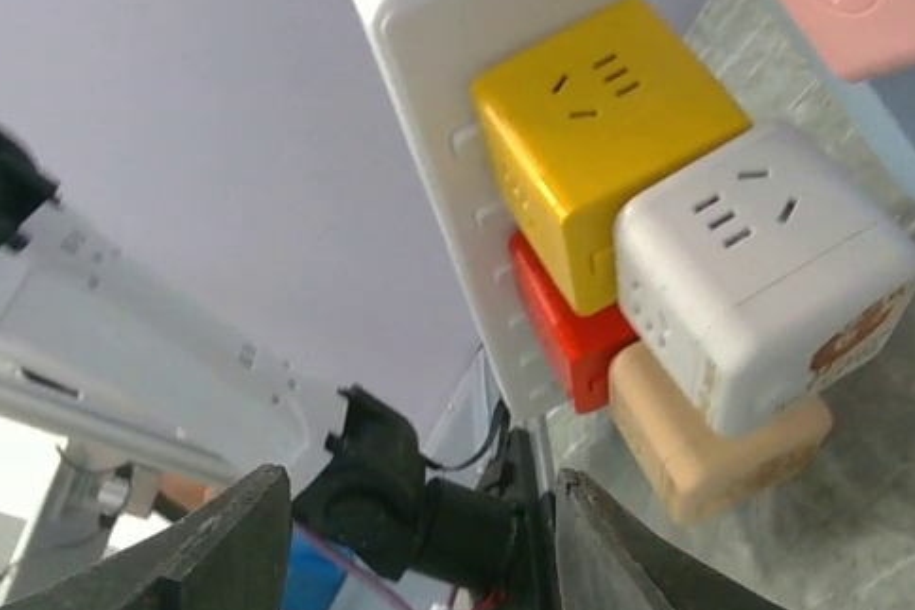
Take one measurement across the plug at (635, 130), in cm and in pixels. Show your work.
Actual size ≈ 6.9 cm
Edges: (510, 212), (713, 80)
Size in pixels = sqrt((713 - 510)^2 + (212 - 80)^2) = 242 px
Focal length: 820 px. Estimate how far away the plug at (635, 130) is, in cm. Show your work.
Distance = focal length * actual size / size in pixels = 820 * 6.9 / 242 = 23.4 cm
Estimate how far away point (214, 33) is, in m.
0.637
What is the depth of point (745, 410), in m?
0.215
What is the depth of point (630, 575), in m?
0.091
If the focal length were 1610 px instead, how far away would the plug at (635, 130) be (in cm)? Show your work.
Distance = focal length * actual size / size in pixels = 1610 * 6.9 / 242 = 45.9 cm
